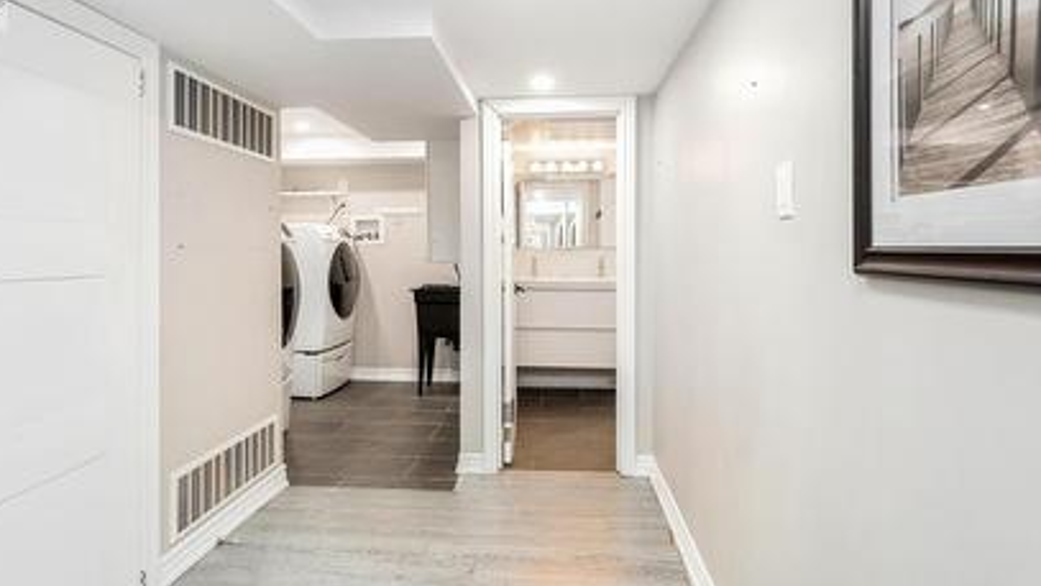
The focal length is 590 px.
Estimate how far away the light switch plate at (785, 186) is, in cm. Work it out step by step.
Edge pixels: (783, 161), (786, 219)
Real size: about 13.9 cm
Size in the image = sqrt((786 - 783)^2 + (219 - 161)^2) = 58 px
Distance = focal length * real size / size in the image = 590 * 13.9 / 58 = 141.4 cm
